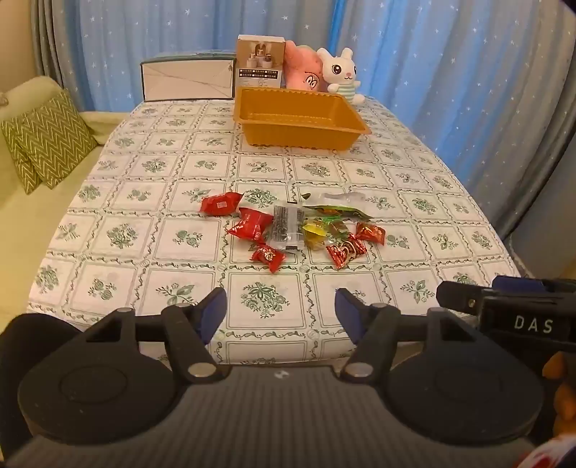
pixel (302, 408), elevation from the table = 0.212 metres
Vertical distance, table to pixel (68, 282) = 0.000 metres
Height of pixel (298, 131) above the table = 0.045 metres
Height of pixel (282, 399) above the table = 0.210 metres
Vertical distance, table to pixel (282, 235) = 0.018 metres
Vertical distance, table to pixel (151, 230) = 0.000 metres
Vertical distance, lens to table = 0.273 metres
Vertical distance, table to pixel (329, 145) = 0.016 metres
